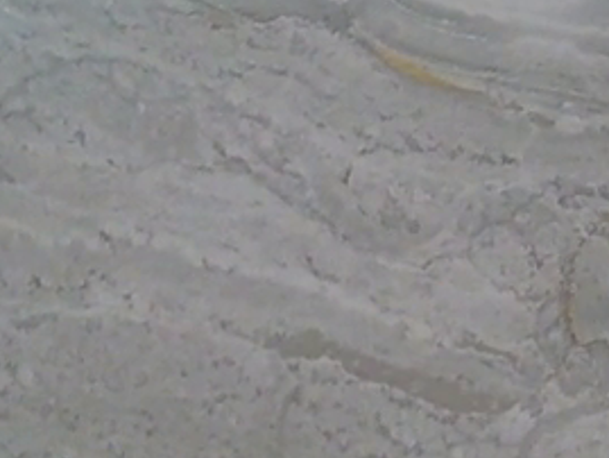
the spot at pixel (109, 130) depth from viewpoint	0.16 meters
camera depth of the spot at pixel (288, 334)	0.16 meters
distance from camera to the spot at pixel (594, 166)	0.18 meters
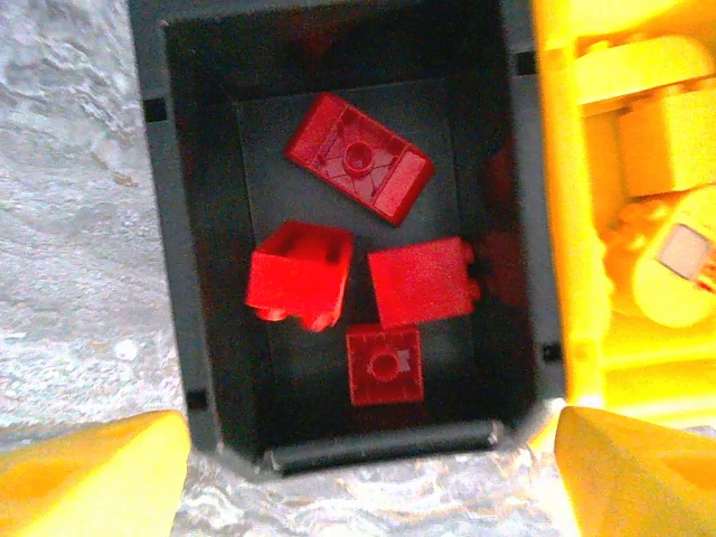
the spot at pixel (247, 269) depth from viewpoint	0.19 meters
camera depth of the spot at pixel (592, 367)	0.14 meters
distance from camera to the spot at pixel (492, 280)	0.17 meters
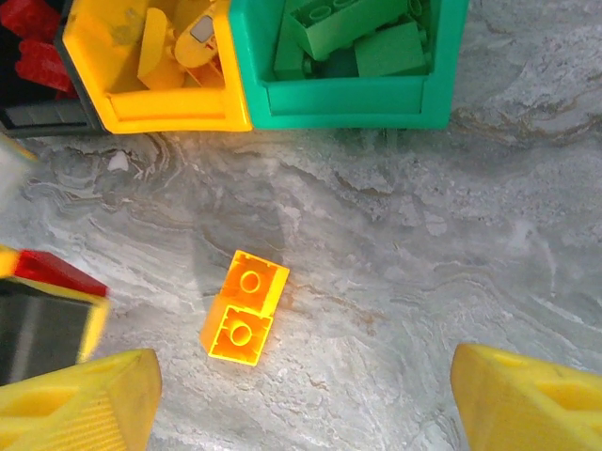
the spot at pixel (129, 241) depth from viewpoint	0.29 meters
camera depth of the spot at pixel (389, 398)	0.21 meters
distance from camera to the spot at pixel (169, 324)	0.26 meters
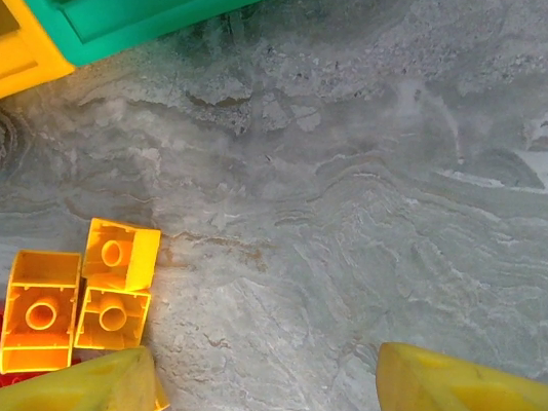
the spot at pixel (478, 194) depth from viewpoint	0.16 meters
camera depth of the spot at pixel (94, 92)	0.25 meters
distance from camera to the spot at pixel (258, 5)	0.21 meters
